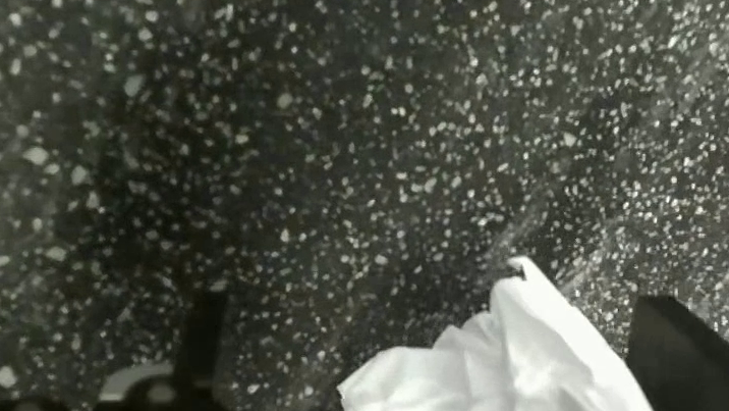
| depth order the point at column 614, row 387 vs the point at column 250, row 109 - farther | the point at column 614, row 387 |
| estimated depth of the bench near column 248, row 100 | 6.3 in |
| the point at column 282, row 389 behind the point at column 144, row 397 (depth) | 3.6 in |
